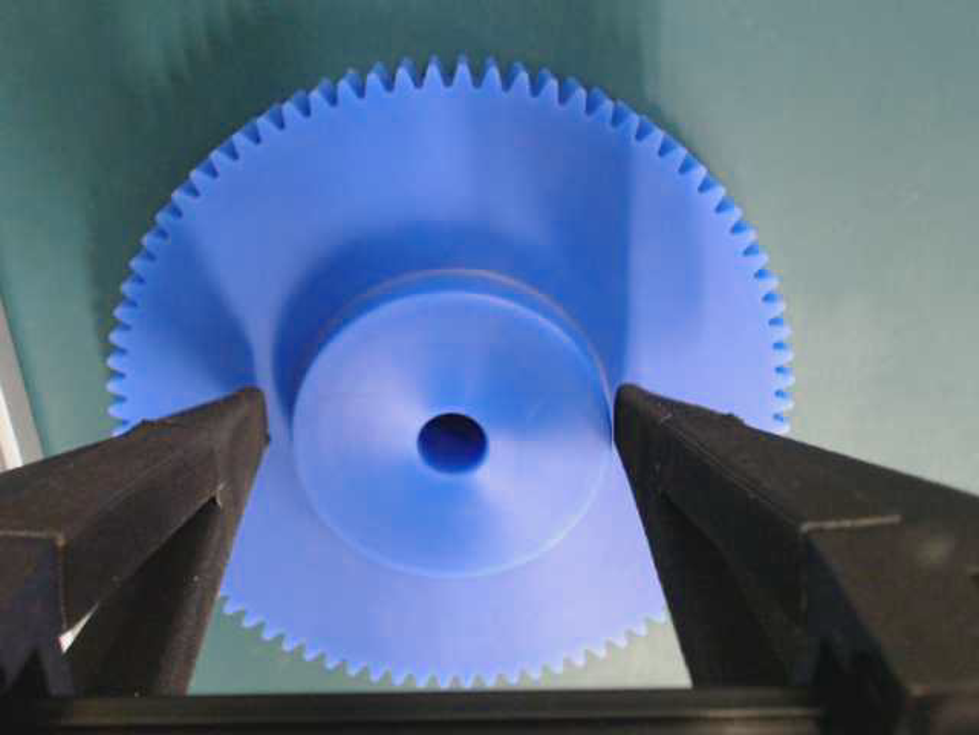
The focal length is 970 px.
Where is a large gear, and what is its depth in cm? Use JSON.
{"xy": [459, 231], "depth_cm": 17.5}
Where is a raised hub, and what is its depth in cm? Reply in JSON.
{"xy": [453, 507], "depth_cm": 18.5}
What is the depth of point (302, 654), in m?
0.229
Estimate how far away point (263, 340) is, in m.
0.182
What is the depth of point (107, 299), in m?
0.193
